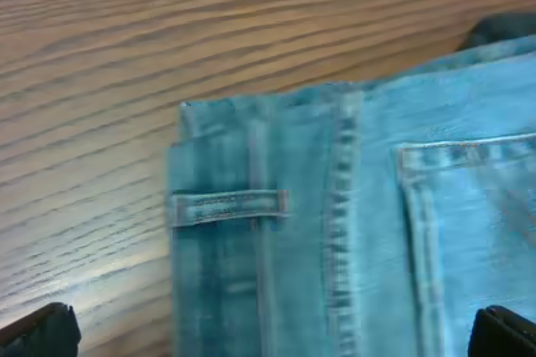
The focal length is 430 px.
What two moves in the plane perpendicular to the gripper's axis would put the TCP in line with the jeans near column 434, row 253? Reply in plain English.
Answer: It's 6.9 cm right and 3.7 cm down in the gripper's frame.
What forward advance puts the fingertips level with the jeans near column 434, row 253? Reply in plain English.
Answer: 8.1 cm or so.
